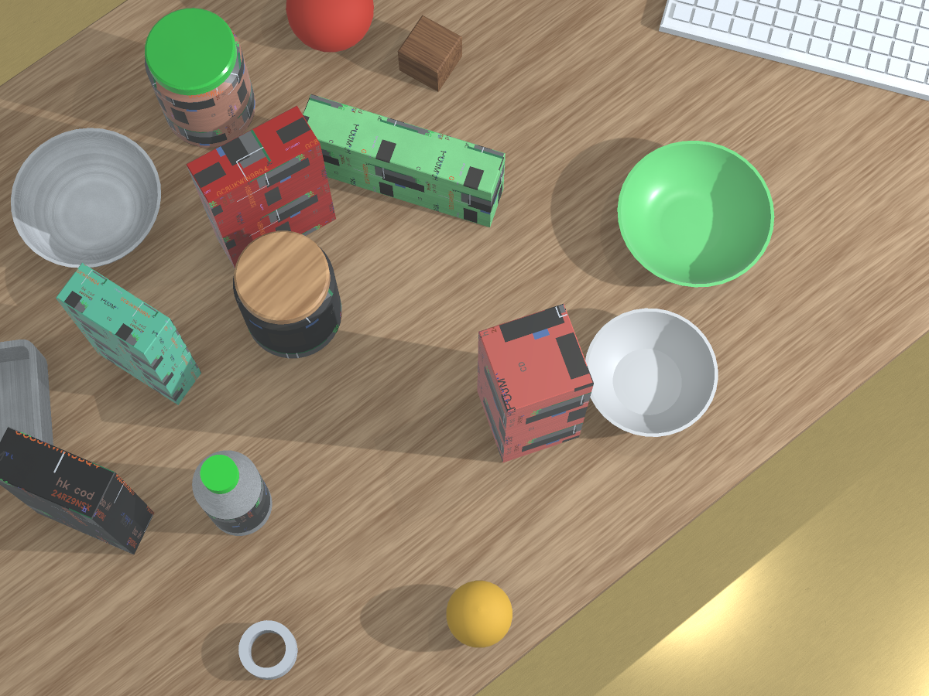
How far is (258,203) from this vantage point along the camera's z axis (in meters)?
1.422

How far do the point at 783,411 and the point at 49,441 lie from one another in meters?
0.655

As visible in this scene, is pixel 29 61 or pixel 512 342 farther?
pixel 29 61

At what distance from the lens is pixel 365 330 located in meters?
1.521

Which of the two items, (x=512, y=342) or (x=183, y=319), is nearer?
(x=512, y=342)

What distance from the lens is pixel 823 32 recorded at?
5.202ft

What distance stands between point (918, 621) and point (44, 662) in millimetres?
1233

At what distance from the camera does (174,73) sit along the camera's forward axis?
1.455 m

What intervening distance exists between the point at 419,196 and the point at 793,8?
0.406 metres

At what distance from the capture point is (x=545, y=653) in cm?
219.2

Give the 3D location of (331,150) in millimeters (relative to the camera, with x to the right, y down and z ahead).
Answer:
(-119, -177, 1493)

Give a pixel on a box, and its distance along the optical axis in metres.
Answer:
(407, 161), 1.474 metres

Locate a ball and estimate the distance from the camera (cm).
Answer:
(479,614), 139.1 cm

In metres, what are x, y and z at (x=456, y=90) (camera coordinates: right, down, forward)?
(-0.008, -0.245, 1.588)

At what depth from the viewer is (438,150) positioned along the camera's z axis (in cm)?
147.7

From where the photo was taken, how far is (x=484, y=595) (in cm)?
139.8

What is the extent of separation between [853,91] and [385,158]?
0.461 m

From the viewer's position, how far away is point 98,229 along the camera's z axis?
1.545 m

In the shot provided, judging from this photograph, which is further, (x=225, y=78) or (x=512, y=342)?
(x=225, y=78)
